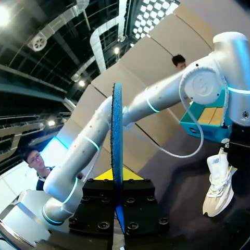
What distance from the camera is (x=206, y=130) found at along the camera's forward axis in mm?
485

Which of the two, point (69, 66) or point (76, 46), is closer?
point (76, 46)

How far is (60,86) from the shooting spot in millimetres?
5109

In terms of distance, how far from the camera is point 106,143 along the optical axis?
1945mm

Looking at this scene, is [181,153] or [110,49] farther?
[110,49]

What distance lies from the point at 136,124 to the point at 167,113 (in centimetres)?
64.9

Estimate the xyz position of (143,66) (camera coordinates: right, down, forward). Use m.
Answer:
(0.327, -1.036, 1.730)

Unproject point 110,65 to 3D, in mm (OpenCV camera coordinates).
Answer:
(-811, -3430, 5600)

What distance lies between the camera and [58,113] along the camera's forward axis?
581.6 centimetres

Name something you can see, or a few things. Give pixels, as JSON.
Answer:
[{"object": "insole", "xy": [116, 130]}, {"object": "shoe", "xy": [217, 185]}]

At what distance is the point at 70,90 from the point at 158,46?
5.611m

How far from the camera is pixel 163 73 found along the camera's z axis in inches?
67.82

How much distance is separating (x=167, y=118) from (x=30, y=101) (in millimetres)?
5696

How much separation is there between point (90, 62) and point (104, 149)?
16.098ft

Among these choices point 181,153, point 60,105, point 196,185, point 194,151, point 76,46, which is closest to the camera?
point 196,185

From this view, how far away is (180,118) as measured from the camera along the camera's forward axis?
195.6 cm

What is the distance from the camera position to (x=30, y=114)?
410.6cm

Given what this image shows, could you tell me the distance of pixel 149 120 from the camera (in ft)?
5.856
